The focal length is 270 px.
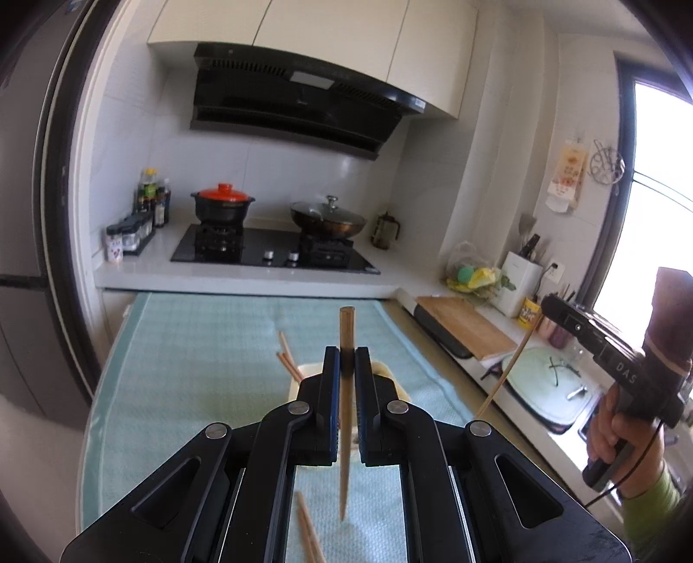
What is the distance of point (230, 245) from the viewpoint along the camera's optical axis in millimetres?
883

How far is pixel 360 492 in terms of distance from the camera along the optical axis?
32.3 cm

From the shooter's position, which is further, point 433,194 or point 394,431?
point 433,194

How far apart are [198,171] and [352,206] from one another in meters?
0.79

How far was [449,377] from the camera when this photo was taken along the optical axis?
2.086 ft

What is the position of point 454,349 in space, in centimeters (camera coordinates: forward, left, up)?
(69.1, -30.8, -17.5)

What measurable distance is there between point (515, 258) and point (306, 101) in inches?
41.53

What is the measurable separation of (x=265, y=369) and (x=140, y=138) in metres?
0.99

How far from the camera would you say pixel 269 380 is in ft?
1.64

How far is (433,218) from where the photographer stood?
43.65 inches

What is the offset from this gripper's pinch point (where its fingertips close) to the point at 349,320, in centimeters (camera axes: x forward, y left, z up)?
(0.4, -0.3, 1.8)

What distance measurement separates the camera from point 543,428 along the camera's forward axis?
1.332ft

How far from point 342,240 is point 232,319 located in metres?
0.57

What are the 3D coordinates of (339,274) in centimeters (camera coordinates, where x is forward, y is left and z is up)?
(92.3, 1.6, 4.2)

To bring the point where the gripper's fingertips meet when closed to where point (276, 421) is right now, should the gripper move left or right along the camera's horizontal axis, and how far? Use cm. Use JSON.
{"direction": "left", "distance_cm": 2.0}

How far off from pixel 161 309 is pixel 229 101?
0.81 metres

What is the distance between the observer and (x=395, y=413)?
0.244 ft

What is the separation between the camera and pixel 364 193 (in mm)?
1353

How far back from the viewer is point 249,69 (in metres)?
0.67

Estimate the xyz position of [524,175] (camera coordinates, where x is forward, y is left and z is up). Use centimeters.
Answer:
(84.2, -73.6, 45.3)

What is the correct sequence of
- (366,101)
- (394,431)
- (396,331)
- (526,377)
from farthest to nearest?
1. (366,101)
2. (396,331)
3. (526,377)
4. (394,431)

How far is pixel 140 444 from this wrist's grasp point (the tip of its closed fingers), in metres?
0.41

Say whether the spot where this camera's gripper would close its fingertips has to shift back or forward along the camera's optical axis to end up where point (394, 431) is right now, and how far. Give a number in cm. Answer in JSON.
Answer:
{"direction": "back", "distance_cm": 6.0}

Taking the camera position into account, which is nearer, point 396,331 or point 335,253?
point 396,331

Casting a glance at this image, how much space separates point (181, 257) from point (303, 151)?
0.75m

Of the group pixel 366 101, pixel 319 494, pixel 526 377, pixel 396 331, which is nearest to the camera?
pixel 319 494

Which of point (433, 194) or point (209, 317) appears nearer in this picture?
point (209, 317)
